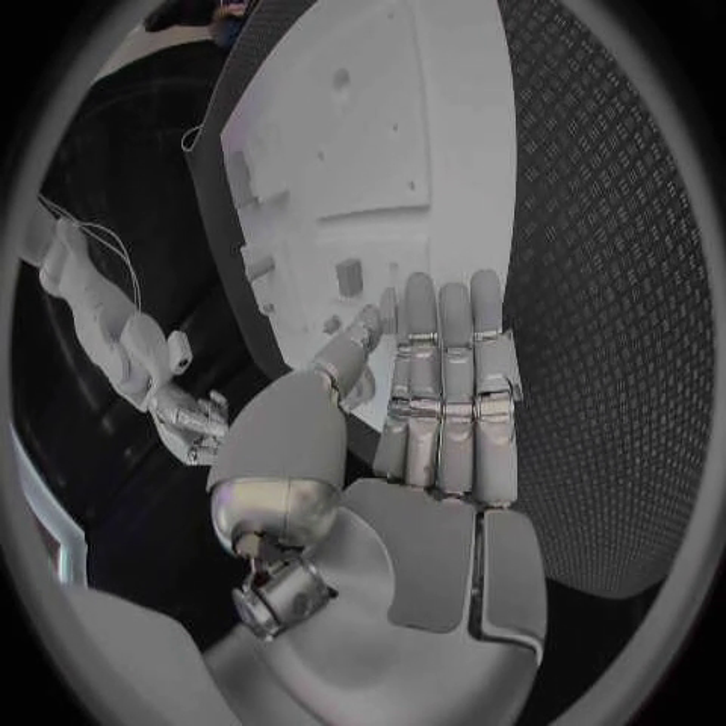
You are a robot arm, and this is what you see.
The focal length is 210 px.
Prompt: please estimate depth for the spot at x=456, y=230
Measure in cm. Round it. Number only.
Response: 11

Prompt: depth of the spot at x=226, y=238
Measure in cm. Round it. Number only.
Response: 38

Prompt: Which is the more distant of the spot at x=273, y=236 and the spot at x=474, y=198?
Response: spot at x=273, y=236

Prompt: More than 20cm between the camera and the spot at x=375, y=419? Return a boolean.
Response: true

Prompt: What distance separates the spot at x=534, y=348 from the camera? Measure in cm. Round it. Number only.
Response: 11

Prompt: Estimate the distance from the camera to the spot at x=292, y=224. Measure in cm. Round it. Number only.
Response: 20

